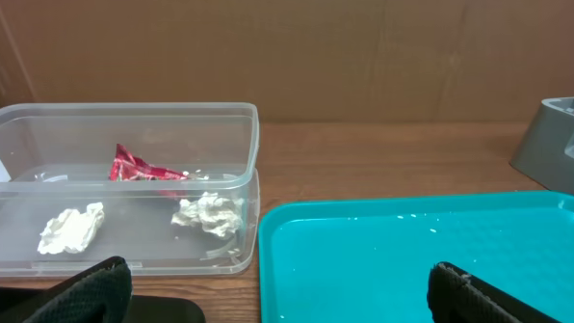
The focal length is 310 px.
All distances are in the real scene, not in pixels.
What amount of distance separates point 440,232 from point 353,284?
0.132 metres

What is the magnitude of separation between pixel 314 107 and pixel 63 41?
462 millimetres

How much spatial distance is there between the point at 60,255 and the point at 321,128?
445 millimetres

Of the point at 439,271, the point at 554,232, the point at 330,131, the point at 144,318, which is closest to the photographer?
the point at 439,271

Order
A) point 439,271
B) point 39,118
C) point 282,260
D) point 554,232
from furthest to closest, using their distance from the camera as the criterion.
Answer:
1. point 39,118
2. point 554,232
3. point 282,260
4. point 439,271

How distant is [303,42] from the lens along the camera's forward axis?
1.812 feet

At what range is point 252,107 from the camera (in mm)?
388

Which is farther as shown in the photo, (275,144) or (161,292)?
(275,144)

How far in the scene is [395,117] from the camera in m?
0.634

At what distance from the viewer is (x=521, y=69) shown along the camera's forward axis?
0.598m

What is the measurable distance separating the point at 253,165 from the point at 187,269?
0.120 meters

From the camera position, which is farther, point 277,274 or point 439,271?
point 277,274

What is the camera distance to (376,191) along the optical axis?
425 millimetres

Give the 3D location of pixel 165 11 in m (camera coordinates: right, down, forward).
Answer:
(-0.203, -0.251, 0.518)

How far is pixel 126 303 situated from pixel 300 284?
21.6 centimetres

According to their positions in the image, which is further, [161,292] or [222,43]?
[222,43]

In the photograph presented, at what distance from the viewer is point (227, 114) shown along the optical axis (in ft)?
1.295

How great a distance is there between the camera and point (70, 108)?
387 millimetres

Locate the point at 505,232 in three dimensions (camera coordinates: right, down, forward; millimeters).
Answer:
(247, 81, 355)

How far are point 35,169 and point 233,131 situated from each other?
0.281m

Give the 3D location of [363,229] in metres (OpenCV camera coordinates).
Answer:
(0.086, 0.077, 0.353)

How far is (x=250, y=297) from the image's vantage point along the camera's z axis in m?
0.279

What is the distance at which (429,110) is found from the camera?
2.069 feet
